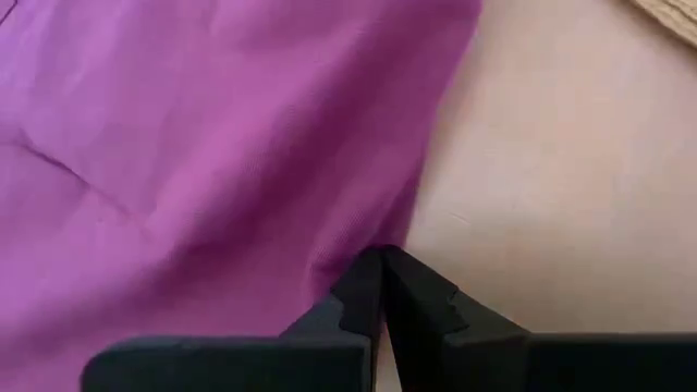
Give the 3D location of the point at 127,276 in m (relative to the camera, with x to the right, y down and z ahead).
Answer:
(-0.085, 0.029, 0.134)

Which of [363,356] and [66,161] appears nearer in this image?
[363,356]

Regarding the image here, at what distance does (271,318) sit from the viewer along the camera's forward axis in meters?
0.124

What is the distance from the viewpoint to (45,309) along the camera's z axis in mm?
144

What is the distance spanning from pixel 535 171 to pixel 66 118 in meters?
0.193

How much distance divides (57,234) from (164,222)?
0.065 meters

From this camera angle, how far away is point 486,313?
0.210 feet

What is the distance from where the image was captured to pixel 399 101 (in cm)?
11.8

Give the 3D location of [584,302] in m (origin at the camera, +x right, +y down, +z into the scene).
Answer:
(0.064, 0.028, 0.097)

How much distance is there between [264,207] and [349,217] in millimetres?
31

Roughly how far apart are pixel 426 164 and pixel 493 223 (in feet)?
0.091

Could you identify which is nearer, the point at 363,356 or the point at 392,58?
the point at 363,356

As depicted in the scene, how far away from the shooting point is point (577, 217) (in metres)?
0.100

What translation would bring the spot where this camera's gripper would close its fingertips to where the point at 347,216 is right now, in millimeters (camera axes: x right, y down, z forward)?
(-11, -14, 7)

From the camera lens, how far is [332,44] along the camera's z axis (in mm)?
119

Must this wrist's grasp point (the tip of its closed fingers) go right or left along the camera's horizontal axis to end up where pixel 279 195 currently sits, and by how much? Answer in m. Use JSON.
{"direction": "left", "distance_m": 0.035}

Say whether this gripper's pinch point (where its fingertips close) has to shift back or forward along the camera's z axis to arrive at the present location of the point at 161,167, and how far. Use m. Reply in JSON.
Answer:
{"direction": "forward", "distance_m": 0.030}

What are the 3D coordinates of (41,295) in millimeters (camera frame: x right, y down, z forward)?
(-130, 40, 146)

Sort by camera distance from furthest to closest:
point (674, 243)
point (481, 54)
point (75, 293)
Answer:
1. point (75, 293)
2. point (481, 54)
3. point (674, 243)

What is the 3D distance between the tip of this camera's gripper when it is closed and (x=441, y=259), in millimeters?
18

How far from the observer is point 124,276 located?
0.134 meters

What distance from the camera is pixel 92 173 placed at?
149mm

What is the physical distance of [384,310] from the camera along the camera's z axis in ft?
0.299

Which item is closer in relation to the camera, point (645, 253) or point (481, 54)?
point (645, 253)

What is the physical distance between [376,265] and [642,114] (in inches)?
3.38

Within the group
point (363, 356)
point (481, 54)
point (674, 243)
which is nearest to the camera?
point (363, 356)

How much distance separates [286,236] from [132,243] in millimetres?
65
